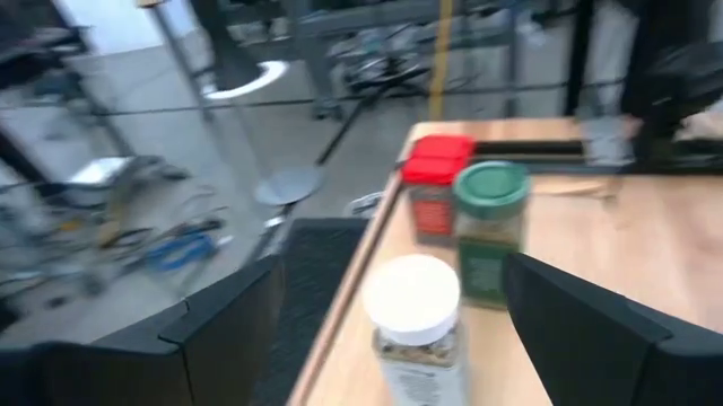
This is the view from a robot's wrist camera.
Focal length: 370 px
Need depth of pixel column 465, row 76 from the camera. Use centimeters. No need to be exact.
273 centimeters
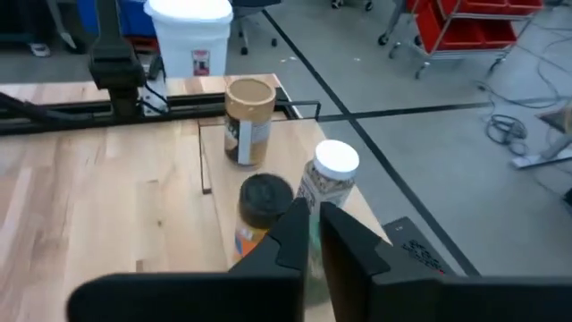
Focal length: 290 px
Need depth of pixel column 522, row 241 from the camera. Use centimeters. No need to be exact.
159 centimeters
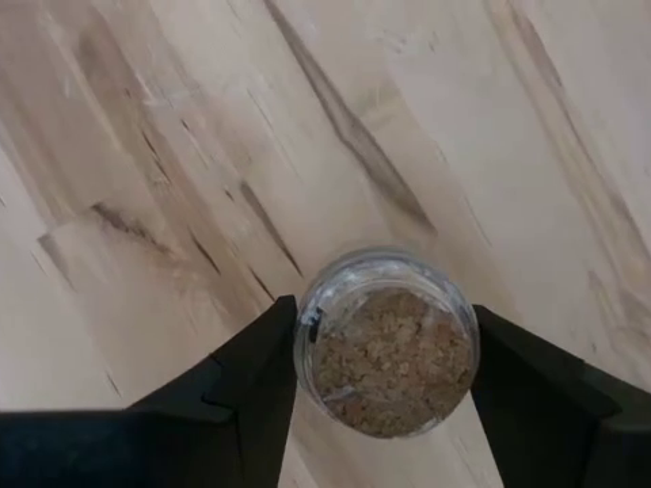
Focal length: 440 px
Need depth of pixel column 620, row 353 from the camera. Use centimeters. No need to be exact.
14 centimeters
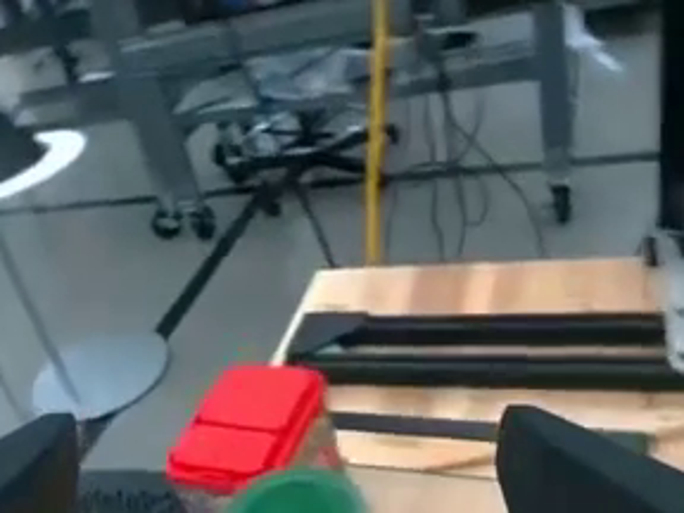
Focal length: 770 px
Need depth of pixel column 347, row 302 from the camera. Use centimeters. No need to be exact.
77 centimeters
